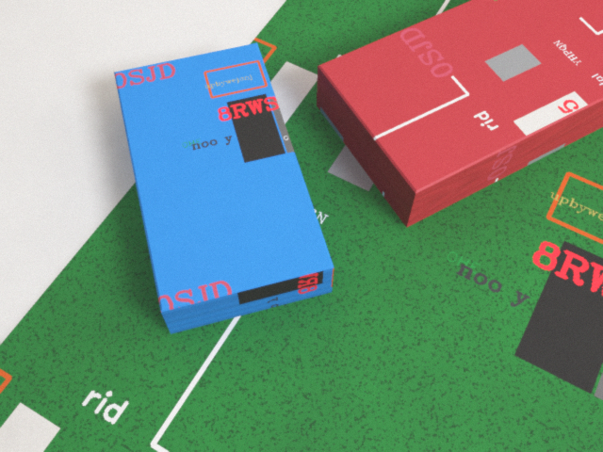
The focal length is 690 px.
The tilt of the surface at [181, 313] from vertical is 0°.
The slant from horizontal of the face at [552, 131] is 90°.
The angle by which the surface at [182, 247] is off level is 0°.
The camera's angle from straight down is 30°.
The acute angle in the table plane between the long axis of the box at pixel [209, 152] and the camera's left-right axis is 74°.
